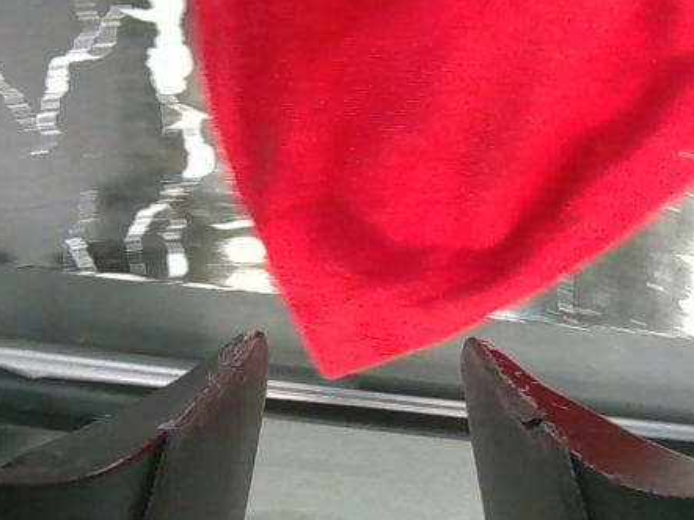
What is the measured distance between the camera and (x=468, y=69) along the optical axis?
0.15m

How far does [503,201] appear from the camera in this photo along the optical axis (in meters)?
0.16

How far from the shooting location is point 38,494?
0.163ft

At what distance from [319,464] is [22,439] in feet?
0.33

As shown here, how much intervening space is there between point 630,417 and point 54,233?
0.19m

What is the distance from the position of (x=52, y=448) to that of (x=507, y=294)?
0.12 meters

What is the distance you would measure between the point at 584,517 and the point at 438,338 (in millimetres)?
105

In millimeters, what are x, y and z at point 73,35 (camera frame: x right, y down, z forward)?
(-73, -60, 167)

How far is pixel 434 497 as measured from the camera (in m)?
0.20

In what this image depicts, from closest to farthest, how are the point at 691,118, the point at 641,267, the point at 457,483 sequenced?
the point at 691,118, the point at 641,267, the point at 457,483

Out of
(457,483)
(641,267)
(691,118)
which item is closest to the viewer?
(691,118)

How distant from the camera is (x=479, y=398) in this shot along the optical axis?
0.14 meters

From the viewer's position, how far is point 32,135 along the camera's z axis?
0.18 meters

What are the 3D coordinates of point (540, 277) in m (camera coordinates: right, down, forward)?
(0.053, 0.005, 0.164)

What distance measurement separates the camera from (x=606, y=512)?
63 millimetres

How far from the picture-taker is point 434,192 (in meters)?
0.16

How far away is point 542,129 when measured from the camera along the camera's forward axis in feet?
0.51

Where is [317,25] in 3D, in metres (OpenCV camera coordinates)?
(-0.007, -0.059, 0.156)

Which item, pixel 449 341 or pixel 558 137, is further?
pixel 449 341

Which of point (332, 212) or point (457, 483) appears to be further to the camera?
point (457, 483)

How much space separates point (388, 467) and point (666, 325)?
0.323 feet

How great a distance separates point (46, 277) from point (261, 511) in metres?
0.11

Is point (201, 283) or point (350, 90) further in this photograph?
point (201, 283)
